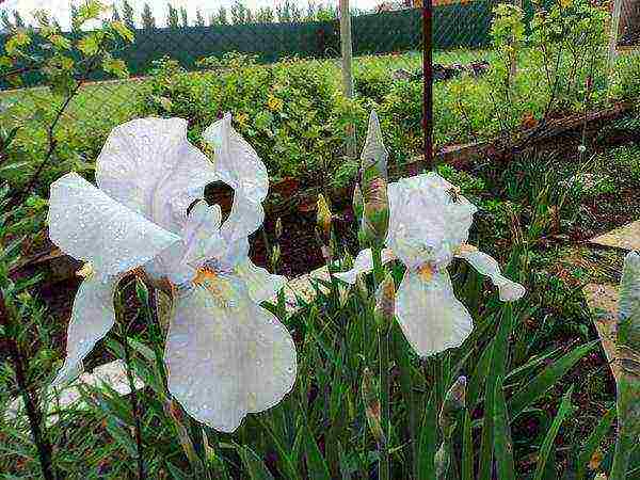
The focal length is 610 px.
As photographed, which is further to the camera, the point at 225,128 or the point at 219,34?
the point at 219,34

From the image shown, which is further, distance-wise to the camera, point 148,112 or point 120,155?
point 148,112

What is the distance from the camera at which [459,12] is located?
7789 mm

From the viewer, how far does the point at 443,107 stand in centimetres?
468

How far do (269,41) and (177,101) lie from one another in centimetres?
693

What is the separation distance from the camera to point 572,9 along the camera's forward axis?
4625 mm

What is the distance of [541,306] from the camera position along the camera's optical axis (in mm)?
2176

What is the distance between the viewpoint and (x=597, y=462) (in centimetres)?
151

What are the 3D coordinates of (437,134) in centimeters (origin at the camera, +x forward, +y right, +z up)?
(455, 89, 79)

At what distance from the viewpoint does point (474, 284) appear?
1.80 meters

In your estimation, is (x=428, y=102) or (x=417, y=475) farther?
(x=428, y=102)

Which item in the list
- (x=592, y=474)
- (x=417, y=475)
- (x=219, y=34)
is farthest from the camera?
(x=219, y=34)

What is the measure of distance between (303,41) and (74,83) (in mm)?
7958

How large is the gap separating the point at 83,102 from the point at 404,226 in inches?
177

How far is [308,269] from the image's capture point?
2.92m

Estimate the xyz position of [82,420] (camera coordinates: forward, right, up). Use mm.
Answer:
(1528, -599, -457)

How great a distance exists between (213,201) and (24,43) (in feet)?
4.03

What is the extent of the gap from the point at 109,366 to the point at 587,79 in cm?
518

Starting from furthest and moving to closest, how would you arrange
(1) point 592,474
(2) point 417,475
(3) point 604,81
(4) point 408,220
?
1. (3) point 604,81
2. (1) point 592,474
3. (4) point 408,220
4. (2) point 417,475

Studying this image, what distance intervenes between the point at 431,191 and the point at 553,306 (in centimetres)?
124

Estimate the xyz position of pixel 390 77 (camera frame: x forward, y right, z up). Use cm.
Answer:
(519, 61, 139)

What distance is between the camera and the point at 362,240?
3.41 ft

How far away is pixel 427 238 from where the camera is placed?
1135mm
